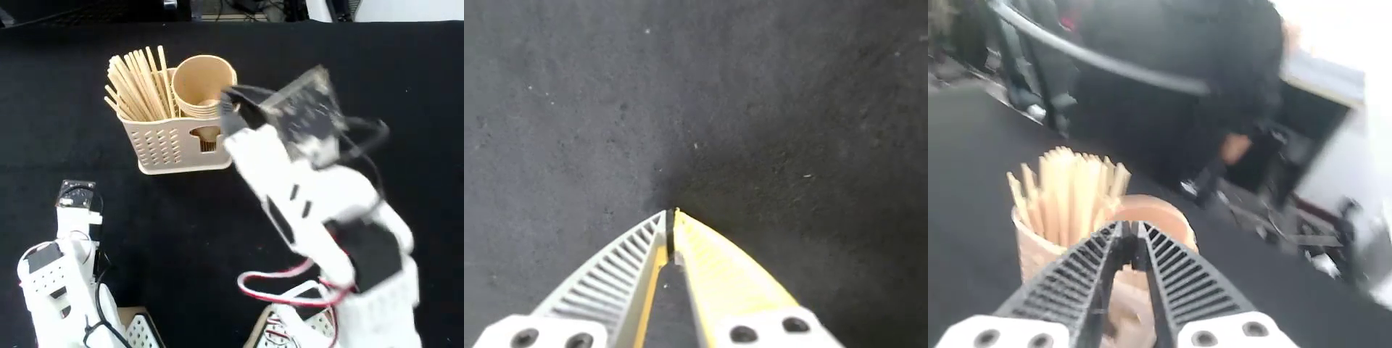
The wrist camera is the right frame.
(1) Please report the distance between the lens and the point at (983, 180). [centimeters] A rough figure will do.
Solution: About 48cm.
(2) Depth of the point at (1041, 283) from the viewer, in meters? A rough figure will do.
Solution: About 0.09m.
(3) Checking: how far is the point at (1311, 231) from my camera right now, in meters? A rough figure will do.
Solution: About 1.64m.
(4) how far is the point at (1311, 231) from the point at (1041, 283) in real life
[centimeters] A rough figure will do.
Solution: About 177cm.
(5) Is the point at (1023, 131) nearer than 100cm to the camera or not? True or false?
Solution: True.
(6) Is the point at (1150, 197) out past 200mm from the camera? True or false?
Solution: True.
